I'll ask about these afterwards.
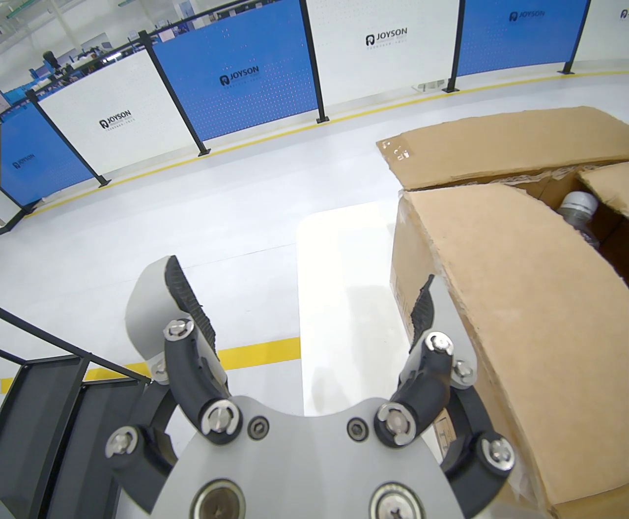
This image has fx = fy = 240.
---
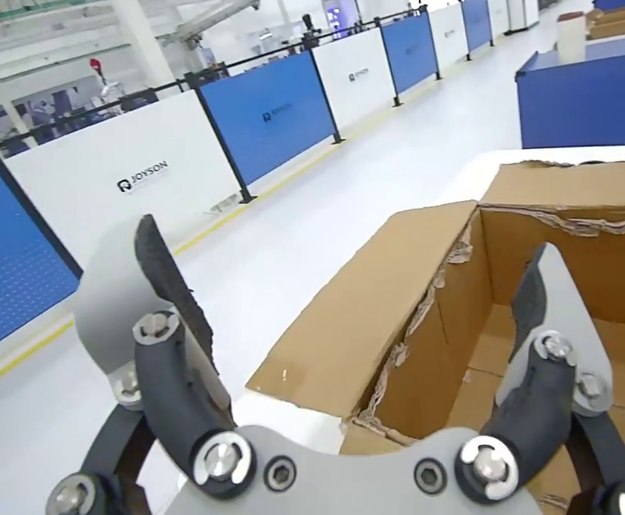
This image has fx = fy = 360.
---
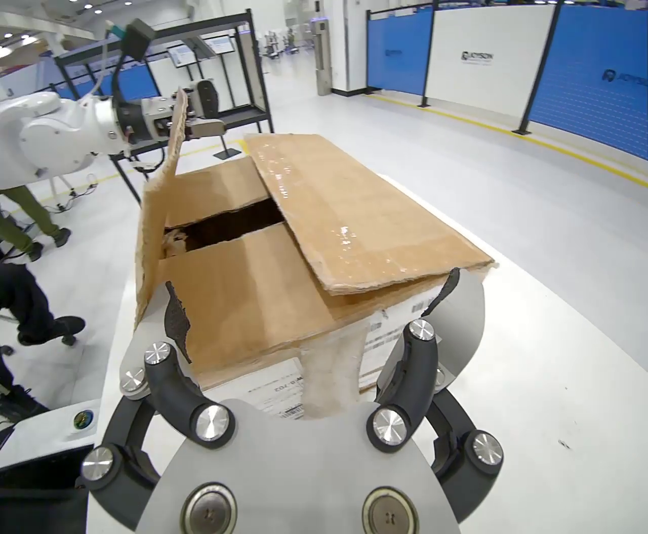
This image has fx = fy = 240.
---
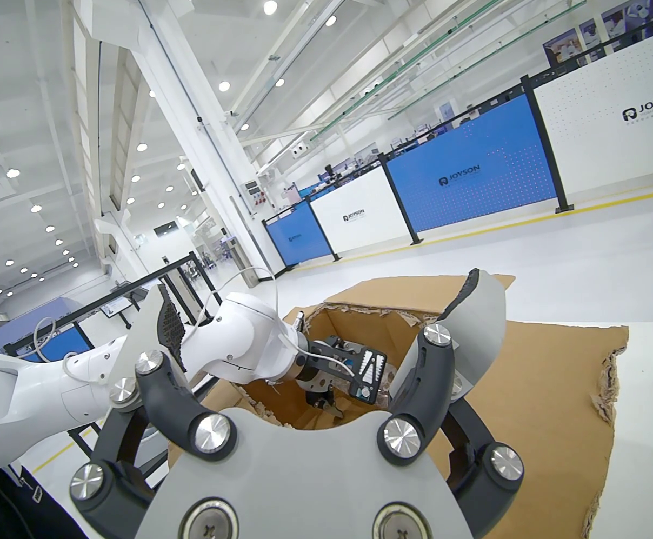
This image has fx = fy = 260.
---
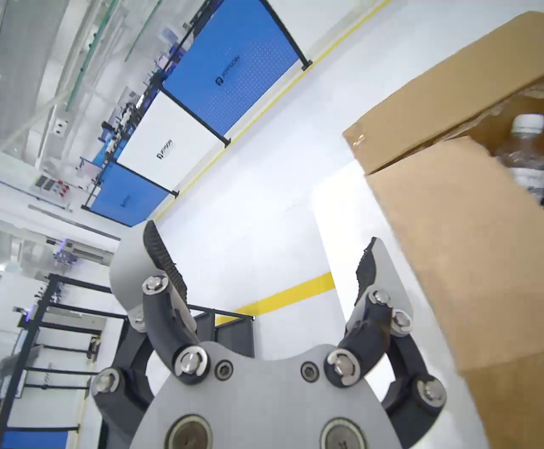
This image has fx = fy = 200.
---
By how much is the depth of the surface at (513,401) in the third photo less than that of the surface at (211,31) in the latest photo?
180 cm
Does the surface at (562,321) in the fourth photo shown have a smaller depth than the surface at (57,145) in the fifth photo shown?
Yes
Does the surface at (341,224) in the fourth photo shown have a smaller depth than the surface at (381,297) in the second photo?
No
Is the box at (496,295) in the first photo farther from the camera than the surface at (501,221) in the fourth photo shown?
No
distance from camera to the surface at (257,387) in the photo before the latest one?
Approximately 42 cm
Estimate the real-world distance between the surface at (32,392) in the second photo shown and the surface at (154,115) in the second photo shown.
Approximately 191 cm
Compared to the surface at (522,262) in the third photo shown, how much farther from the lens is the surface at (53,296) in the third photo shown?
Approximately 26 cm
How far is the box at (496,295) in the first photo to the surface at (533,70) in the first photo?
Approximately 377 cm
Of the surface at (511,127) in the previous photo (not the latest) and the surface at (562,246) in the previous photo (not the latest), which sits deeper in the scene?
The surface at (511,127) in the previous photo (not the latest)
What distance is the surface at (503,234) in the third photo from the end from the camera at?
Approximately 132 cm
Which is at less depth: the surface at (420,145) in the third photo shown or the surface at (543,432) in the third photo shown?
The surface at (543,432) in the third photo shown
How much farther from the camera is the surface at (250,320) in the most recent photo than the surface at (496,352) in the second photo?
94 cm
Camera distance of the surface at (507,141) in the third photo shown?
Approximately 215 cm
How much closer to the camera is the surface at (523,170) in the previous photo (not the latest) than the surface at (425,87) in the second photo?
278 cm
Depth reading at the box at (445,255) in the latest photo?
Approximately 19 cm
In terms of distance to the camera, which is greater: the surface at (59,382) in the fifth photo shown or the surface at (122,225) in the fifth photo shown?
The surface at (122,225) in the fifth photo shown
